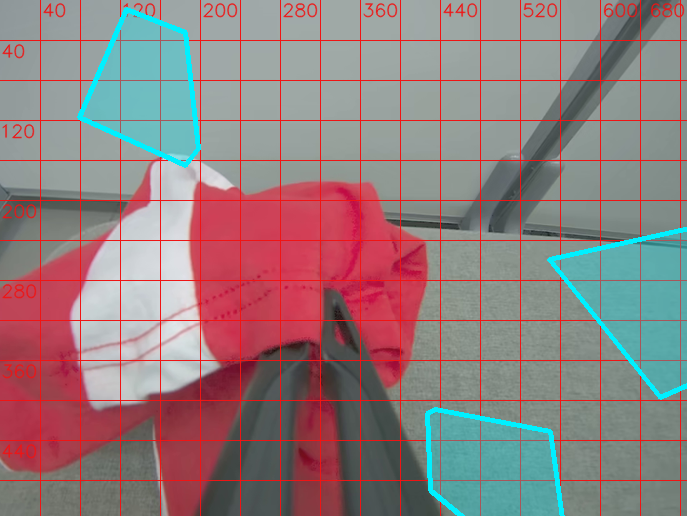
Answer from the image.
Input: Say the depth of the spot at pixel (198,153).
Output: From where the picture was taken, the spot at pixel (198,153) is about 21.2 inches away.
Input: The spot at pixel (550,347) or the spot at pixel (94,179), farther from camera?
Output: Out of the spot at pixel (550,347) and the spot at pixel (94,179), the one further from the camera is the spot at pixel (94,179).
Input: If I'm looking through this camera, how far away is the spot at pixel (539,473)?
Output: Along the camera's viewing axis, the spot at pixel (539,473) is 8.4 inches out.
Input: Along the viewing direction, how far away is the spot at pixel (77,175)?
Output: Along the camera's viewing axis, the spot at pixel (77,175) is 21.5 inches out.
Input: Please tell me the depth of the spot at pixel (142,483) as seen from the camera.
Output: The distance from the camera to the spot at pixel (142,483) is 7.3 inches.
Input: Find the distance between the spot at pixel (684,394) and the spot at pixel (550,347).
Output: The spot at pixel (684,394) and the spot at pixel (550,347) sit about 4.2 inches from each other.
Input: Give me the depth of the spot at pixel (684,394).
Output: The range from the camera to the spot at pixel (684,394) is 10.4 inches.
